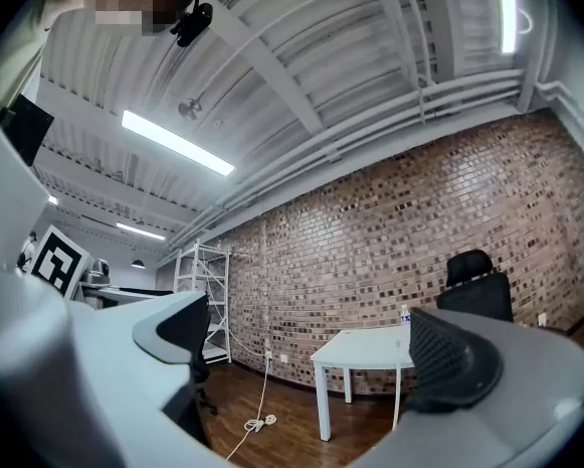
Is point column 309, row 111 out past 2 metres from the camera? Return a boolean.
False
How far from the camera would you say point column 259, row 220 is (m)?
2.293 metres
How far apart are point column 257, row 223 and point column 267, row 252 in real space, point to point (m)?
0.522 metres
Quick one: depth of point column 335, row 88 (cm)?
110.6 centimetres
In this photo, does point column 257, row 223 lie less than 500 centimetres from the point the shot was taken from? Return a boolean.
True
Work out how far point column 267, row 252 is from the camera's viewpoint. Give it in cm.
202.7 centimetres
